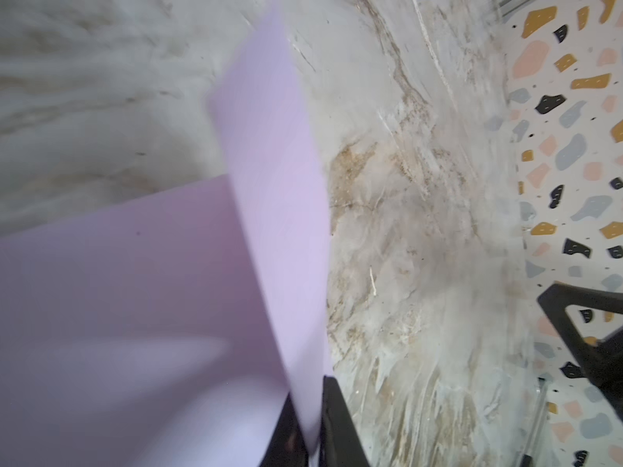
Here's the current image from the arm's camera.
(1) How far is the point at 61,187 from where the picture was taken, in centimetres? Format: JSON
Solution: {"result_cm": 8.2}
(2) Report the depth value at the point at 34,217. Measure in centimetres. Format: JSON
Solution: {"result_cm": 7.7}
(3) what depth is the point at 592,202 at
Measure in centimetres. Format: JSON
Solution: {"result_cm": 48.1}
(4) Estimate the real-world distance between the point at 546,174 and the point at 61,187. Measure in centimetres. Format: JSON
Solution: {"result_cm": 71.3}
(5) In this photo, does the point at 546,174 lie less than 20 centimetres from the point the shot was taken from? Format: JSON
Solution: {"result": false}
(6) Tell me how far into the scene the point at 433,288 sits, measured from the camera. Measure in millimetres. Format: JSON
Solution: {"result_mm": 234}
